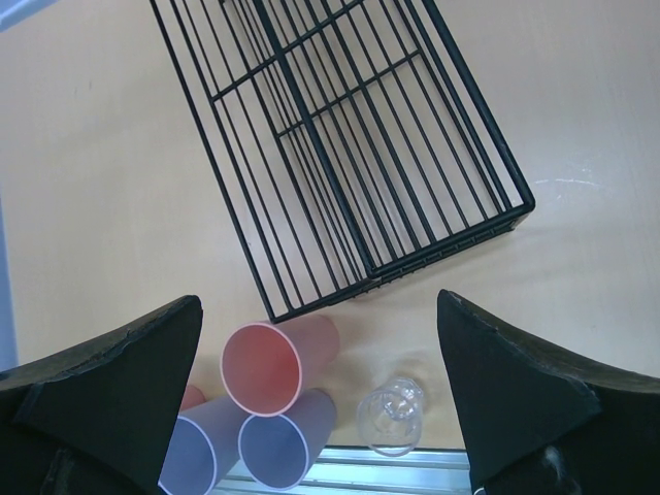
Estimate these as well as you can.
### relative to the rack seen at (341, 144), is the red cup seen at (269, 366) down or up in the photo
down

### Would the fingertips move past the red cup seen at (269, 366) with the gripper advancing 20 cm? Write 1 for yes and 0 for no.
1

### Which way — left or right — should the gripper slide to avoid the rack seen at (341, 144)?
left

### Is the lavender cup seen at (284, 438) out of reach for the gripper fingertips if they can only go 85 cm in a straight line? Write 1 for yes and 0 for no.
0

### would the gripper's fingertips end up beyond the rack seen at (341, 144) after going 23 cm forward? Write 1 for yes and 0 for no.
0

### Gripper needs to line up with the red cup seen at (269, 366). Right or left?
left

